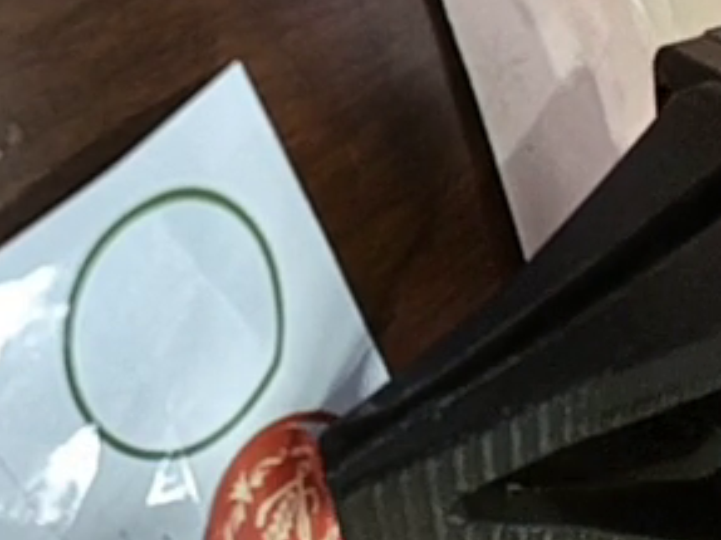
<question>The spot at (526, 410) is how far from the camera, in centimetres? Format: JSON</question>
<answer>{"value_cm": 9.7}</answer>
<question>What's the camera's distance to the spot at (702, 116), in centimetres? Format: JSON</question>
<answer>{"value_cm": 11.4}</answer>
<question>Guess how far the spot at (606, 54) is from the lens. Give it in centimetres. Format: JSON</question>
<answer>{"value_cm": 18.2}</answer>
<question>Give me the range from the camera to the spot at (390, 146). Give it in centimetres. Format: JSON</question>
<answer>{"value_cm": 12.7}</answer>
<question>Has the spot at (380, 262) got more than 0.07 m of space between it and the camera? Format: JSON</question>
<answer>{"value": true}</answer>
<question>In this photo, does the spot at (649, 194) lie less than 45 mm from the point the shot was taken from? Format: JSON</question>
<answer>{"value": false}</answer>
